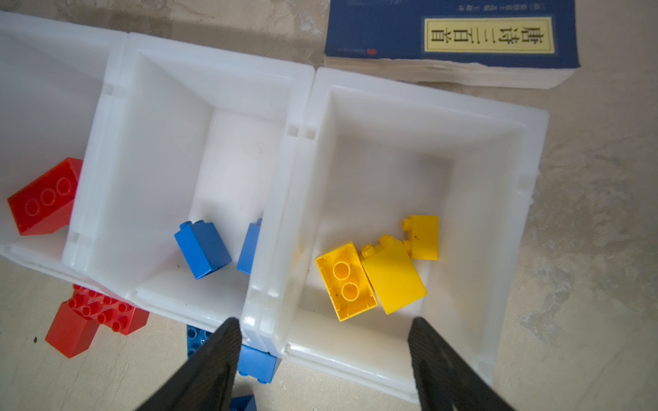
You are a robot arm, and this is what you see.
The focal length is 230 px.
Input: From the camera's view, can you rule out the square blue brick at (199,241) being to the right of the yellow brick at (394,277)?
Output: yes
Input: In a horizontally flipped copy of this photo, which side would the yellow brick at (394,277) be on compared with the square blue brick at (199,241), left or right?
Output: left
